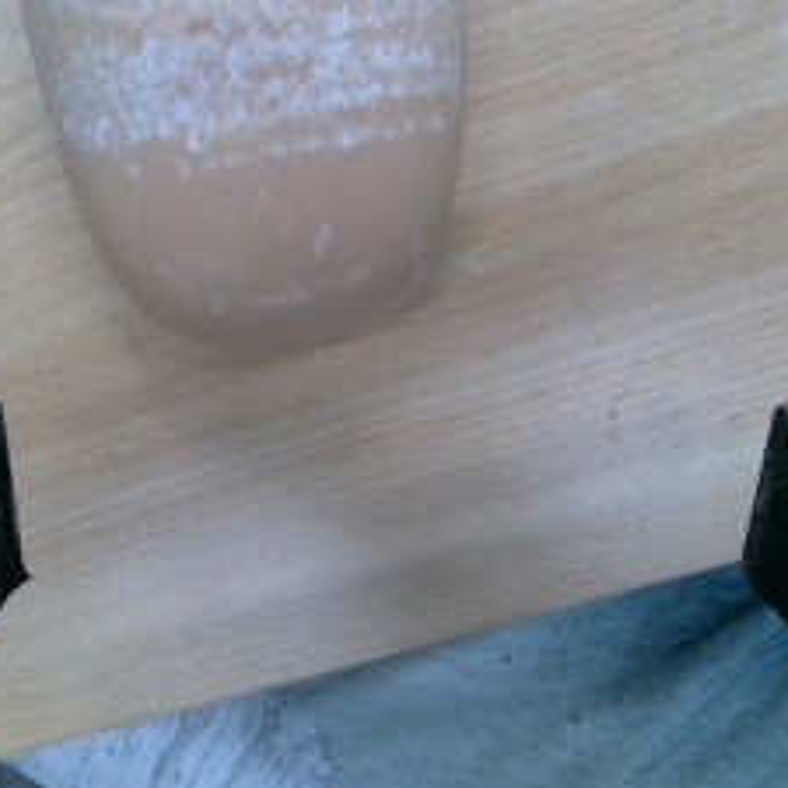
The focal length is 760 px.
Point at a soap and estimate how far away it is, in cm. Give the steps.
Pixel: (260, 166)
Edge pixels: (68, 175), (457, 175)
Apparent size = 457 - 68 = 389 px
Real size ≈ 5.2 cm
Depth = focal length × real size / apparent size = 760 × 5.2 / 389 = 10.2 cm
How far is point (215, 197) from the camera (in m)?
0.097
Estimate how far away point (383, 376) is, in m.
0.133
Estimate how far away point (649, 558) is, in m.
0.143
